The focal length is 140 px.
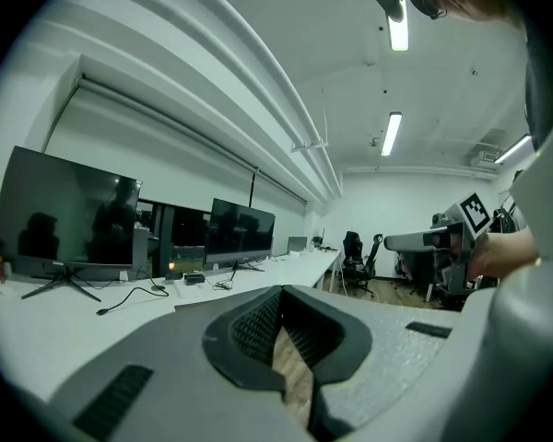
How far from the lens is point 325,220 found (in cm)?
374.3

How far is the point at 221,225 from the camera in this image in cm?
77.1

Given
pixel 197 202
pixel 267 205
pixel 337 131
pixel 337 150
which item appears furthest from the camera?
pixel 337 150

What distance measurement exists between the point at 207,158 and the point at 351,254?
316.3 centimetres

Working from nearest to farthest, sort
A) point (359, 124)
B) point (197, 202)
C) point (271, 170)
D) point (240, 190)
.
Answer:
1. point (197, 202)
2. point (240, 190)
3. point (271, 170)
4. point (359, 124)

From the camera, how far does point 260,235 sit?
1.081m

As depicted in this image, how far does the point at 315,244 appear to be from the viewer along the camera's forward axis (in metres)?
2.872

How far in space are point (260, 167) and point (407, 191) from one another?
12.386 ft

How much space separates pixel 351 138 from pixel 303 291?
3.567 m

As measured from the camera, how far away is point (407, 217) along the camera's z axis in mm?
2702

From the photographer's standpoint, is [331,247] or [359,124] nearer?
[359,124]

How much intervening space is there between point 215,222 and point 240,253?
0.294 metres

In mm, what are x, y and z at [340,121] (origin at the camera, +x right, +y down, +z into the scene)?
(1231, -1929, 2187)

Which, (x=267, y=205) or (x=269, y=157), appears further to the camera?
(x=267, y=205)

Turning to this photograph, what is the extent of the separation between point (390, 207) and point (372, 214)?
496mm

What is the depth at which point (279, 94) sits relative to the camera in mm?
1444

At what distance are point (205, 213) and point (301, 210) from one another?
7.210 feet

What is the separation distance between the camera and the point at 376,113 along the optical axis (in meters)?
1.794

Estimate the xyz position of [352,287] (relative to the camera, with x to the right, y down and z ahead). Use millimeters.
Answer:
(1591, 1417, 2559)

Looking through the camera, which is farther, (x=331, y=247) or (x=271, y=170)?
(x=331, y=247)

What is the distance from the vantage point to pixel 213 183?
116.5cm

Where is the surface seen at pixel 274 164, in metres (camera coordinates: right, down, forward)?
(-0.029, -0.684, 1.603)

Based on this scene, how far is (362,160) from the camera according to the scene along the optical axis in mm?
3284
